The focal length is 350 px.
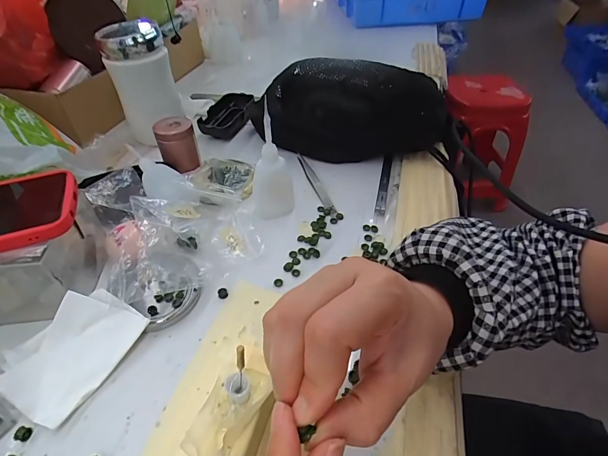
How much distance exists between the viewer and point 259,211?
14.85 inches

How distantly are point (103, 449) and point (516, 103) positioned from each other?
5.150ft

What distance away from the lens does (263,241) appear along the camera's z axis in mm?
343

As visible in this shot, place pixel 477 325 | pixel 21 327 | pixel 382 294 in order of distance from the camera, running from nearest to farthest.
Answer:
pixel 382 294 → pixel 477 325 → pixel 21 327

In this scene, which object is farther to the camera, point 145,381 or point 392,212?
point 392,212

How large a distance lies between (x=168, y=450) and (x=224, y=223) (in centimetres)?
21.0

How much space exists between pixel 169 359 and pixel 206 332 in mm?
33

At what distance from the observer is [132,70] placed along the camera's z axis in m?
0.428

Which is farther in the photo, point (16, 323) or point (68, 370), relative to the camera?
point (16, 323)

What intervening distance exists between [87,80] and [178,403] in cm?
43.5

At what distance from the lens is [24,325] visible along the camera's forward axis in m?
0.294

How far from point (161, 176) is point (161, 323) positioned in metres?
0.166

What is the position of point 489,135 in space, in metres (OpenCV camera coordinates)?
(0.741, -0.369, 1.395)

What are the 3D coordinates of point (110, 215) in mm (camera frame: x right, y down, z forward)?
(-199, -13, 359)

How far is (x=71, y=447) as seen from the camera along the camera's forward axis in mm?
227

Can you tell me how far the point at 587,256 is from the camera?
278 mm

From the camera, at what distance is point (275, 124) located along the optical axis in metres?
0.437

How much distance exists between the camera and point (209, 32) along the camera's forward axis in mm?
734

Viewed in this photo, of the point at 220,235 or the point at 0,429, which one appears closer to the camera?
the point at 0,429

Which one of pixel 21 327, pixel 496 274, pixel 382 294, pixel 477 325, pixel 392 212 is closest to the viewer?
pixel 382 294

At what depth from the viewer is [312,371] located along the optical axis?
0.457 ft

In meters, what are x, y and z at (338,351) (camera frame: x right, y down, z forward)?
(0.013, 0.047, 0.133)

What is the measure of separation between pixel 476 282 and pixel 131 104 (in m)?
0.457
